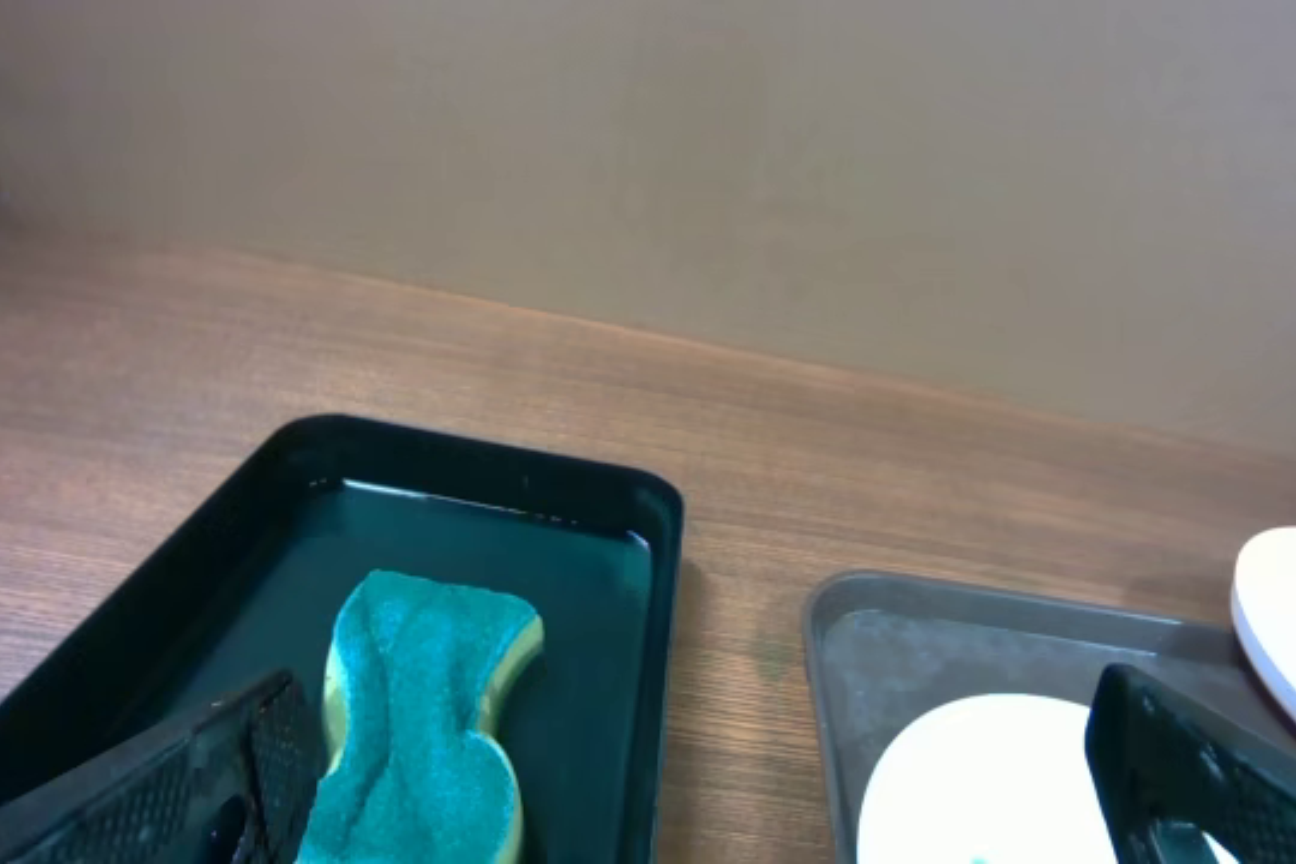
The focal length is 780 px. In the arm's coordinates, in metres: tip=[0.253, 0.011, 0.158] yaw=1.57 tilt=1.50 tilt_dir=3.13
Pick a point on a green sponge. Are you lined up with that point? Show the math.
Green sponge: at (438, 644)
Where the gripper would land if lowered straight down: below the picture
Error right in the picture ≈ -0.065 m
Error up in the picture ≈ 0.133 m
Picture right, in the arm's axes = (cos(yaw), sin(yaw)) = (cos(1.57), sin(1.57)) = (0.001, 1.000)
Picture up, in the arm's axes = (-sin(yaw), cos(yaw)) = (-1.000, 0.001)
Move = error right · picture right + error up · picture up = -0.065 · (0.001, 1.000) + 0.133 · (-1.000, 0.001) = (-0.133, -0.065) m
Goal = tip + move = (0.253, 0.011) + (-0.133, -0.065) = (0.120, -0.054) m
Length of the move = √((-0.133)² + (-0.065)²) = 0.148 m
Lined up (within 0.02 m)? 0.148 ≥ 0.02, so no
